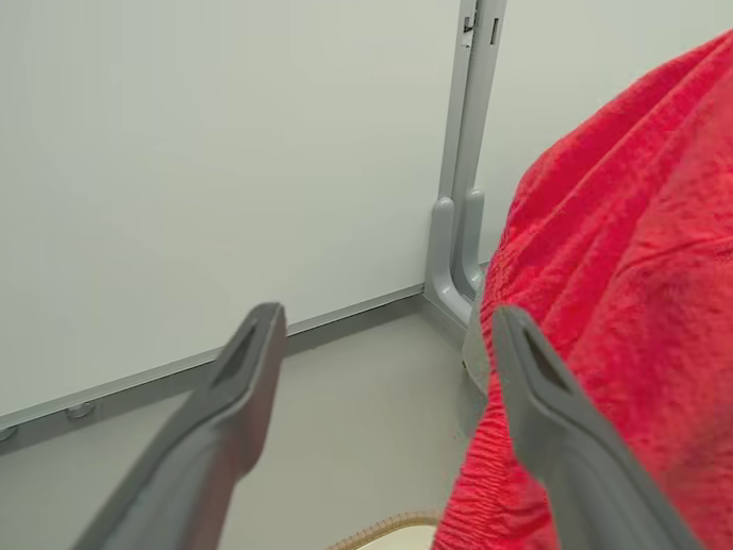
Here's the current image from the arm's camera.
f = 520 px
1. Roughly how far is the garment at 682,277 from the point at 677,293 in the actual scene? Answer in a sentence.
The Euclidean distance from the garment at 682,277 to the point at 677,293 measures 0.005 meters.
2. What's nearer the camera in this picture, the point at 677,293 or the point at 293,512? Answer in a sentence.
Checking the point at 677,293 against the point at 293,512, the one with less depth is the point at 677,293.
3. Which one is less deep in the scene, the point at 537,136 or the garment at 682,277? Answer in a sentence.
The nearer to the camera, of the point at 537,136 and the garment at 682,277, is the garment at 682,277.
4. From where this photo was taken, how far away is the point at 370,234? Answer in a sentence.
Relative to the camera, the point at 370,234 sits at a depth of 0.839 meters.
